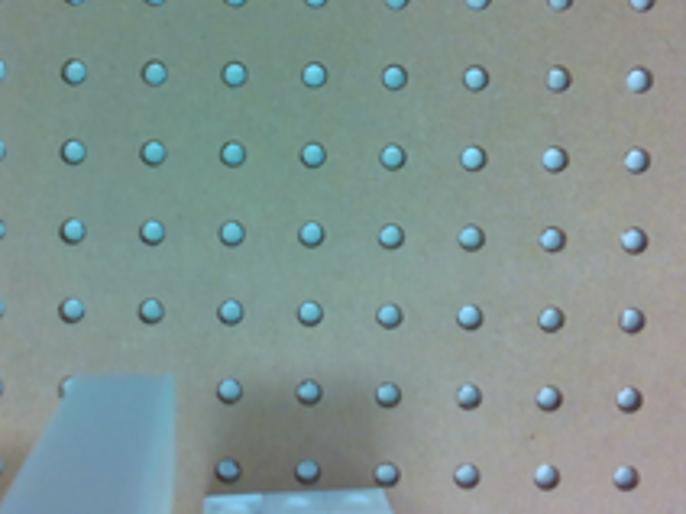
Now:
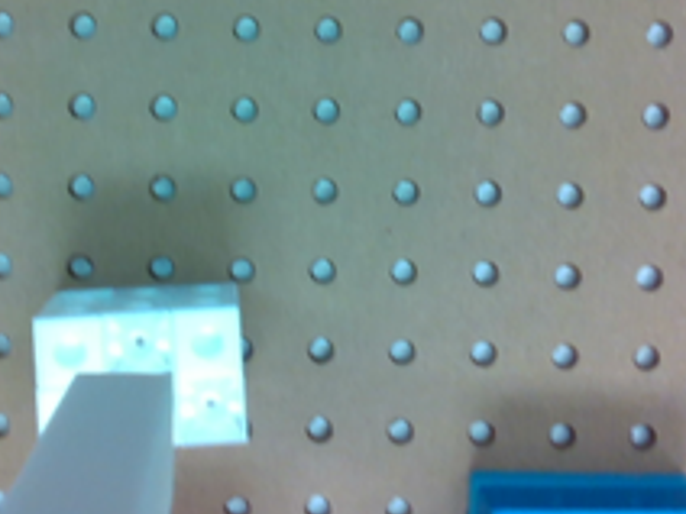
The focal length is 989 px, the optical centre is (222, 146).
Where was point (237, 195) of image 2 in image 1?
[382, 400]
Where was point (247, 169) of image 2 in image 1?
[392, 374]
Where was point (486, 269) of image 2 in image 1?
[626, 473]
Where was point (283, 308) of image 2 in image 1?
[427, 511]
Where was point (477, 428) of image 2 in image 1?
out of view
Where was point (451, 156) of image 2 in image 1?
[593, 363]
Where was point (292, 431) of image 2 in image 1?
out of view
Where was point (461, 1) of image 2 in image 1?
[601, 213]
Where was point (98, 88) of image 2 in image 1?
[246, 296]
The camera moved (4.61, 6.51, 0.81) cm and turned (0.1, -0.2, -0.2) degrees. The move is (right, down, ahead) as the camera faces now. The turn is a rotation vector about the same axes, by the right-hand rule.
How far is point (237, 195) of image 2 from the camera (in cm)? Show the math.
Match in image 1: (382, 400)
Lens distortion: small
Without the rotation = (382, 400) rotated by (-0.1, 0.2, 0.2) degrees = (385, 403)
Shift in y = 403 − 195 = 208 px
Pixels from centre = 403 − 146 = 257 px
Depth = (focal length × move down − pixels from centre × move ahead) ÷ shift = (989 × 6.51 − 257 × 0.81) ÷ 208 = (6438.39 − 208.17) ÷ 208 = 6230.22 ÷ 208 = 30.0 cm
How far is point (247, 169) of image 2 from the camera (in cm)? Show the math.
Match in image 1: (392, 374)
Lens distortion: small
Without the rotation = (392, 374) rotated by (-0.1, 0.2, 0.2) degrees = (395, 377)
Shift in y = 377 − 169 = 208 px
Pixels from centre = 377 − 146 = 231 px
Depth = (focal length × move down − pixels from centre × move ahead) ÷ shift = (989 × 6.51 − 231 × 0.81) ÷ 208 = (6438.39 − 187.11) ÷ 208 = 6251.28 ÷ 208 = 30.1 cm
